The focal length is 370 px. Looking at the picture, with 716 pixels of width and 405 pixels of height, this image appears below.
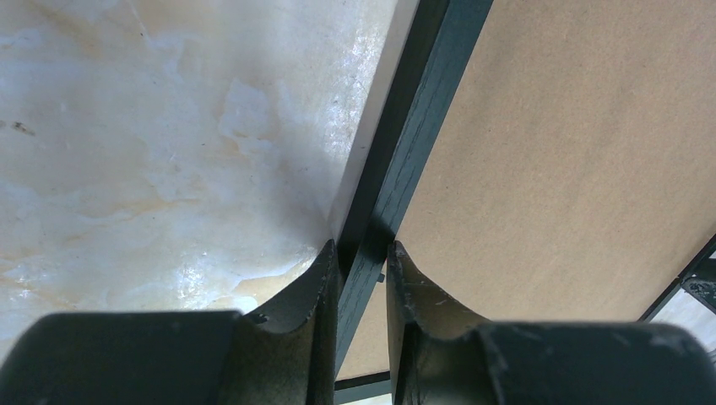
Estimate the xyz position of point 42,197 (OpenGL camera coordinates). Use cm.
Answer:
(-8.9, 0.1, -10.0)

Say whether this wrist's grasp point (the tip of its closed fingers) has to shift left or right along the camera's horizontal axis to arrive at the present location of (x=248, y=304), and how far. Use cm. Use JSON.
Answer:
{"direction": "left", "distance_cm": 4.8}

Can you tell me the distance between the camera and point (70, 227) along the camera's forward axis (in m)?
0.107

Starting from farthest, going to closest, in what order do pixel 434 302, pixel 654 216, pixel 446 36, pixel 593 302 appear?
pixel 593 302 > pixel 654 216 > pixel 446 36 > pixel 434 302

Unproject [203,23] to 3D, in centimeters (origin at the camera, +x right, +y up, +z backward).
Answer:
(-4.1, 4.6, -9.2)

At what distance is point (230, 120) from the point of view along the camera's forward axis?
0.108 metres

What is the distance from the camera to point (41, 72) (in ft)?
0.280

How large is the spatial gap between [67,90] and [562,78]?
0.161m

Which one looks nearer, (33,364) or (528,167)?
(33,364)

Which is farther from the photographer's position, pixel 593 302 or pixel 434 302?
pixel 593 302

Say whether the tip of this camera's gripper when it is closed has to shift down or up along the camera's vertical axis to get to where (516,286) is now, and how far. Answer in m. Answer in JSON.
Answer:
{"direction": "down", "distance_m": 0.031}

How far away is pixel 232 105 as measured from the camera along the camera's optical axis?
0.106 metres

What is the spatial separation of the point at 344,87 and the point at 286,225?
0.055 meters

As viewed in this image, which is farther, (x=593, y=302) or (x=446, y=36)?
(x=593, y=302)

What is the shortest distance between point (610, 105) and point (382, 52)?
0.377 feet

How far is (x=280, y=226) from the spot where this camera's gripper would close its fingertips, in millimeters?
35

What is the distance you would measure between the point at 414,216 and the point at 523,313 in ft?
0.460

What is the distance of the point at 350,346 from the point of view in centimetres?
18.0

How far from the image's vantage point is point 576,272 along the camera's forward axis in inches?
9.29

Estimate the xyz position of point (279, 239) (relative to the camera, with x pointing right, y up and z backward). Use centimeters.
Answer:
(-3.2, -1.4, -13.8)

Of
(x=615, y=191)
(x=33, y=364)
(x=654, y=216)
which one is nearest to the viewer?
(x=33, y=364)

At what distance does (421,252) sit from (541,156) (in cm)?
6.8

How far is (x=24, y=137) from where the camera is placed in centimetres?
9.0

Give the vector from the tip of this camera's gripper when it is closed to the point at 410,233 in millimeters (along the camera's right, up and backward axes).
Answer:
(20, 6, -6)

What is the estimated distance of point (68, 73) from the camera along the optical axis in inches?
3.43

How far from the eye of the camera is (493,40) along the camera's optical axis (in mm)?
120

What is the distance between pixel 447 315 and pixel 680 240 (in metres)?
0.303
